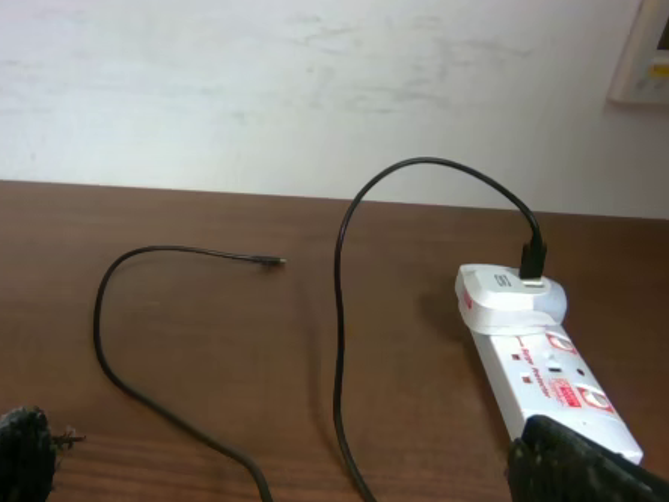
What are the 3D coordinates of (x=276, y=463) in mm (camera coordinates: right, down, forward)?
(-34, 125, 283)

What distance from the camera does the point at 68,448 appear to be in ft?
0.898

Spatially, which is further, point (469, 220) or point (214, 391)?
point (469, 220)

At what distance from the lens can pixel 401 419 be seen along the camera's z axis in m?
0.323

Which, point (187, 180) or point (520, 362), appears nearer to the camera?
point (520, 362)

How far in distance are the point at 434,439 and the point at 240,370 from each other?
0.454 feet

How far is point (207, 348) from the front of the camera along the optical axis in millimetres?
363

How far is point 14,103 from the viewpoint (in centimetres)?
55.4

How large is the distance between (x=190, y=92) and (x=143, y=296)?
0.875 feet

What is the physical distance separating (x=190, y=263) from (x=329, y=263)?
13.7cm

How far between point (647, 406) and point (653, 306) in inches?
5.79

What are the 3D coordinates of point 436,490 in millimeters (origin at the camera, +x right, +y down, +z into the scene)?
(57, 136, 280)

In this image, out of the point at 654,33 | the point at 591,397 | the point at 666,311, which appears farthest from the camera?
the point at 654,33

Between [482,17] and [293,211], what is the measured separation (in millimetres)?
292

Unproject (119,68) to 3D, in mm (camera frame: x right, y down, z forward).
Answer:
(-247, -210, 541)

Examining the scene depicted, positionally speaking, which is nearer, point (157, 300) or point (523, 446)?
point (523, 446)

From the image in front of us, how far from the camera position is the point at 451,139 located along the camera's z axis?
598 mm

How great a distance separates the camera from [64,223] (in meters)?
0.513

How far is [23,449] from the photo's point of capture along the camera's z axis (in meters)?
0.079

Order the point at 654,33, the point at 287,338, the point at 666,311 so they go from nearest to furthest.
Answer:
the point at 287,338 → the point at 666,311 → the point at 654,33

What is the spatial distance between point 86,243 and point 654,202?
0.676 m

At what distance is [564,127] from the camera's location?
0.595m

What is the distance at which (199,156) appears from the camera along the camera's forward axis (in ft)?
1.954
